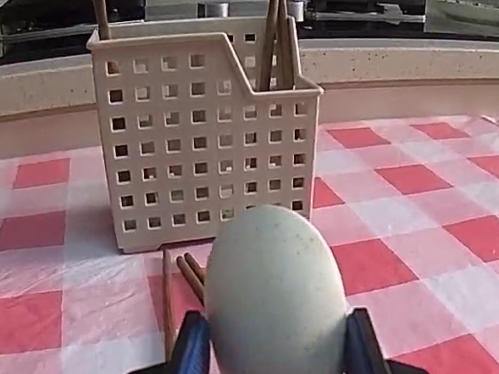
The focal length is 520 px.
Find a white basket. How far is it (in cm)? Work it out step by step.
Pixel: (196, 147)
Edge pixels: (100, 141), (317, 112)
Size in the image = √((317 - 100)² + (141 - 112)²) = 219 px
Physical size ≈ 14.1 cm
Distance = focal length · physical size / size in the image = 520 · 14.1 / 219 = 33.5 cm
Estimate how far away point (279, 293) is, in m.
0.115
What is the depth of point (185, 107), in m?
0.318
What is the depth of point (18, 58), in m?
0.523
